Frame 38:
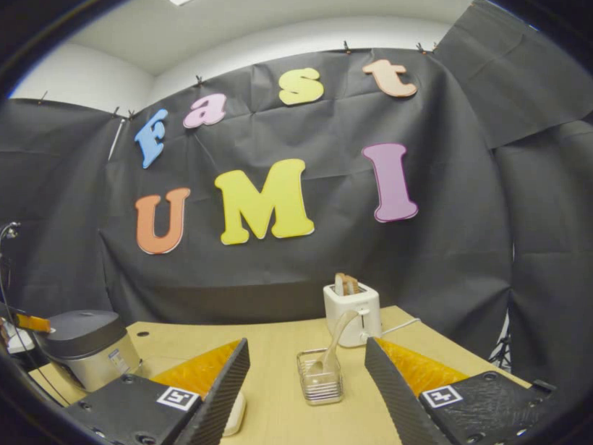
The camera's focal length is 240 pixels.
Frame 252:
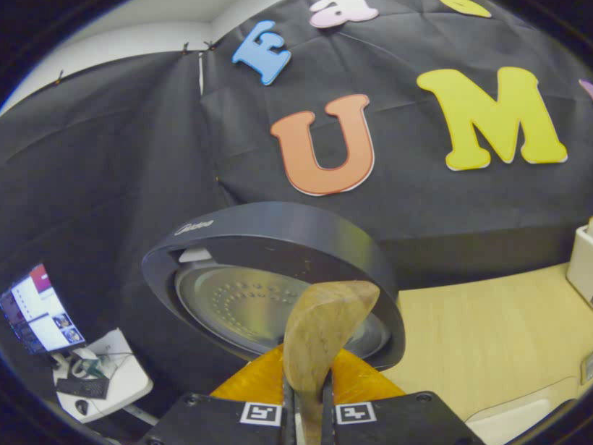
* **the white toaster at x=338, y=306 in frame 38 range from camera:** 55 cm
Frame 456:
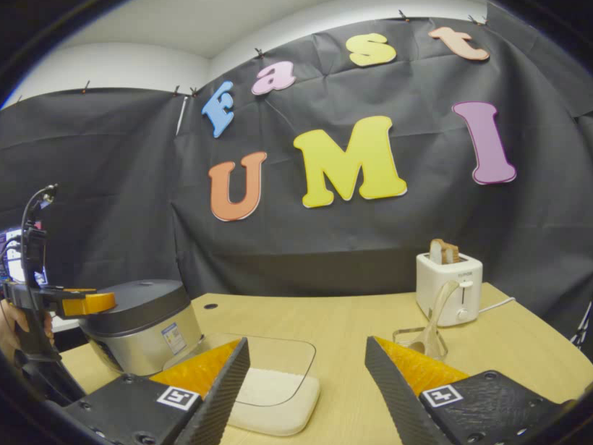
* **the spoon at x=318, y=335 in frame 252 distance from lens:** 8 cm
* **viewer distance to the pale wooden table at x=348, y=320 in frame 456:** 57 cm
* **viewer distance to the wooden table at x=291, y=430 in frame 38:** 25 cm
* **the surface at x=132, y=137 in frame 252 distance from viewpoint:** 62 cm
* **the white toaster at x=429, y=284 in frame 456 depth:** 50 cm
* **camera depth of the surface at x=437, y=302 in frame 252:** 50 cm
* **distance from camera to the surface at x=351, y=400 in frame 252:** 6 cm
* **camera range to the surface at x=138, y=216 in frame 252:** 64 cm
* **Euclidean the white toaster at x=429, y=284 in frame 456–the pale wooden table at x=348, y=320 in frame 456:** 24 cm
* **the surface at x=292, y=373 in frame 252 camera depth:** 8 cm
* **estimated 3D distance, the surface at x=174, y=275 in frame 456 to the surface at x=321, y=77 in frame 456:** 114 cm
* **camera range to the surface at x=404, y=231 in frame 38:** 77 cm
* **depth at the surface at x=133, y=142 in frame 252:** 62 cm
